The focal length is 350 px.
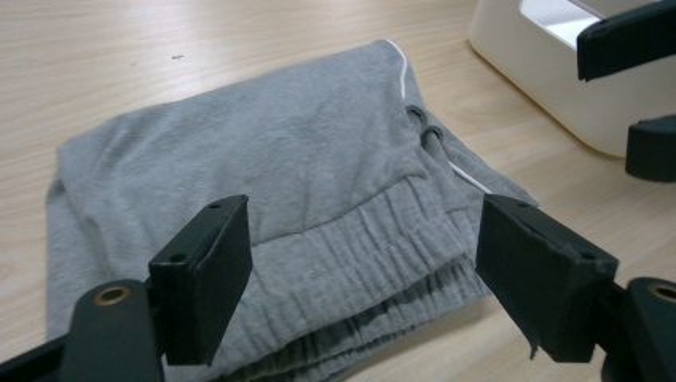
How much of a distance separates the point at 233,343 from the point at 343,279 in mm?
47

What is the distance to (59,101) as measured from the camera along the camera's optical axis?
0.23 metres

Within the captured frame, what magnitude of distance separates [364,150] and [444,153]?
0.05 metres

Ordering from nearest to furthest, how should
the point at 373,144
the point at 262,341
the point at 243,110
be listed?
the point at 262,341 → the point at 373,144 → the point at 243,110

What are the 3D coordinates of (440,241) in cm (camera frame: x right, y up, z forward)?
(4.3, -2.1, 14.5)

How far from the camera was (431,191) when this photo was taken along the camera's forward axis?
161 millimetres

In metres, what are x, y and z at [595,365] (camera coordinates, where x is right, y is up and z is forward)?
(0.121, -0.082, 0.162)

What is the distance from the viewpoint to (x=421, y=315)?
14.8 cm

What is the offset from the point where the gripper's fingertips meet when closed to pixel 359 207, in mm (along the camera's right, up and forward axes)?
(0, 0, 45)

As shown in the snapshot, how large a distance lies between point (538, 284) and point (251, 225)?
0.11m

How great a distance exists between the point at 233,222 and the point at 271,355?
8.3 cm

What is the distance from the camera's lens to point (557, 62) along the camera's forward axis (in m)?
0.25

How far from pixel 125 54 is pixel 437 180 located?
26.0cm

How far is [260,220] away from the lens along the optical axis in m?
0.15

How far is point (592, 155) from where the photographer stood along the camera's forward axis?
0.821 ft

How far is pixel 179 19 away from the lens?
31.1 cm

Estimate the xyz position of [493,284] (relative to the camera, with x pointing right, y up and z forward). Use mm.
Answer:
(38, -23, 85)

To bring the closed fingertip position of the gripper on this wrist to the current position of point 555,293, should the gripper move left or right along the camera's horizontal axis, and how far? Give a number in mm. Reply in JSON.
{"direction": "right", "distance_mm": 32}

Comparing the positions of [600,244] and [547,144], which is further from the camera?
[547,144]

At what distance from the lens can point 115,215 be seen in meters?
0.16

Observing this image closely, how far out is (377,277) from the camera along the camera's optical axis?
14.1cm

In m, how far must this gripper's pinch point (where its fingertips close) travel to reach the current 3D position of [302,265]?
0.04

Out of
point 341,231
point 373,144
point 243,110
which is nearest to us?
point 341,231

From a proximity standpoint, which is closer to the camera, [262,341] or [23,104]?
[262,341]

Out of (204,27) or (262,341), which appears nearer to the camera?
(262,341)

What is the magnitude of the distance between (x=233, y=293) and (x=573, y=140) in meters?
0.28

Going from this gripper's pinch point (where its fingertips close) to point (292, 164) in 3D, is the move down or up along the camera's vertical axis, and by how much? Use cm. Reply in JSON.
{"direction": "up", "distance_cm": 2.0}
